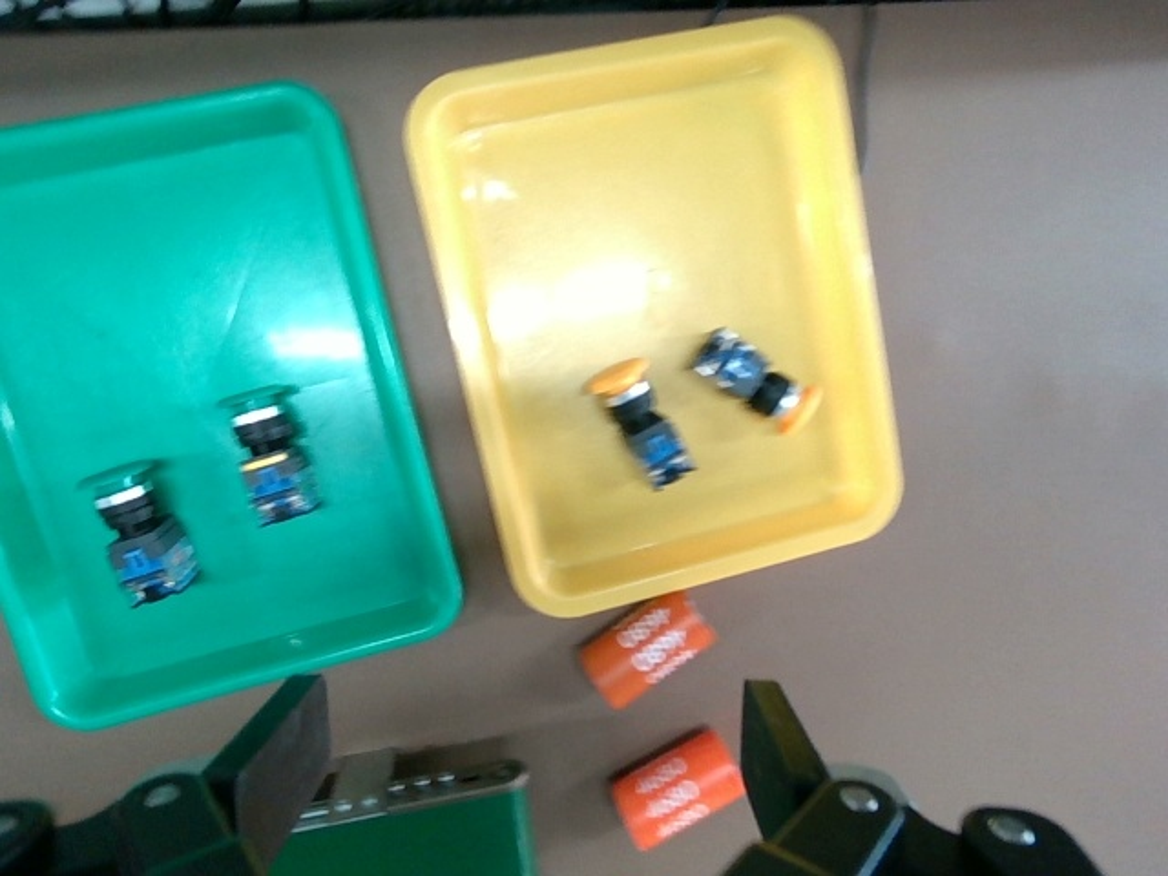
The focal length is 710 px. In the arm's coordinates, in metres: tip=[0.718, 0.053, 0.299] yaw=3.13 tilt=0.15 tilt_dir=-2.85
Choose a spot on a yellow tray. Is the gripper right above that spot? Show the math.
Yellow tray: at (630, 199)
Spot straight below the gripper: (505, 506)
Offset right in the image ≈ 0.084 m
Offset up in the image ≈ 0.191 m
Image right, in the arm's axes = (cos(yaw), sin(yaw)) = (cos(3.13), sin(3.13)) = (-1.000, 0.012)
Image up, in the arm's axes = (-sin(yaw), cos(yaw)) = (-0.012, -1.000)
Move = offset right × image right + offset up × image up = 0.084 × (-1.000, 0.012) + 0.191 × (-0.012, -1.000) = (-0.086, -0.190) m
Target = tip + move = (0.718, 0.053) + (-0.086, -0.190) = (0.632, -0.137) m
Distance to move = √((-0.086)² + (-0.190)²) = 0.209 m
Lined up (within 0.02 m)? 0.209 ≥ 0.02, so no
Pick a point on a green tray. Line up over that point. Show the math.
Green tray: at (188, 265)
Spot straight below the gripper: (505, 506)
Offset right in the image ≈ -0.183 m
Offset up in the image ≈ 0.148 m
Image right, in the arm's axes = (cos(yaw), sin(yaw)) = (cos(3.13), sin(3.13)) = (-1.000, 0.012)
Image up, in the arm's axes = (-sin(yaw), cos(yaw)) = (-0.012, -1.000)
Move = offset right × image right + offset up × image up = -0.183 × (-1.000, 0.012) + 0.148 × (-0.012, -1.000) = (0.181, -0.150) m
Target = tip + move = (0.718, 0.053) + (0.181, -0.150) = (0.899, -0.097) m
Distance to move = √(0.181² + (-0.150)²) = 0.235 m
Lined up before moving (within 0.02 m)? 0.235 ≥ 0.02, so no
